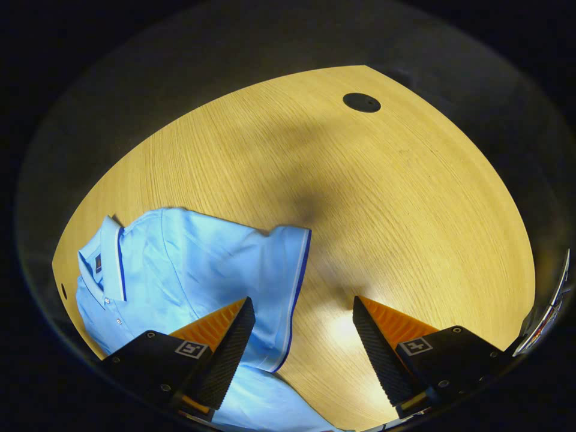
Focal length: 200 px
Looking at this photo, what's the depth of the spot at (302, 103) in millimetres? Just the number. 202
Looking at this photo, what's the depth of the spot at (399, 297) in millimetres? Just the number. 129
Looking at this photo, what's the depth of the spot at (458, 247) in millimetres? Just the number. 132
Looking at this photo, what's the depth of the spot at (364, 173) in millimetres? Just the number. 165
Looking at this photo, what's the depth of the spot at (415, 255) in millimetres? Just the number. 137
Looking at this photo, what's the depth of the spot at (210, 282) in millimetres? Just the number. 152
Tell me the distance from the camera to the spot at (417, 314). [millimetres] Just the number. 121
